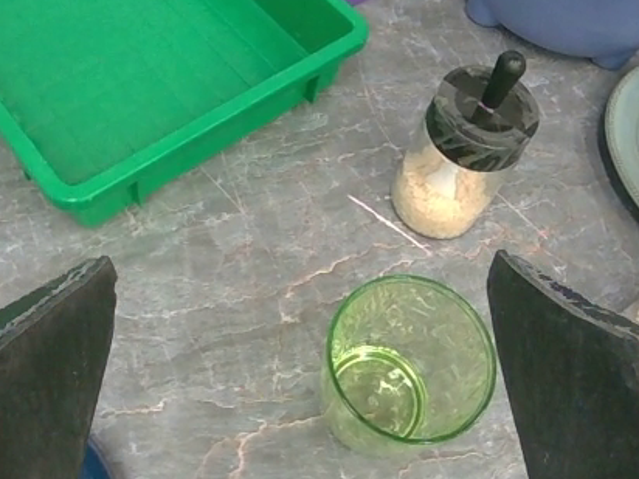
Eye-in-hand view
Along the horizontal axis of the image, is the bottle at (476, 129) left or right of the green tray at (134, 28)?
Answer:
right
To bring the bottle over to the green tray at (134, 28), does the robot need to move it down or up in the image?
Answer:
up
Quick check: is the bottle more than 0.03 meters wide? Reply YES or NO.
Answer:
YES.
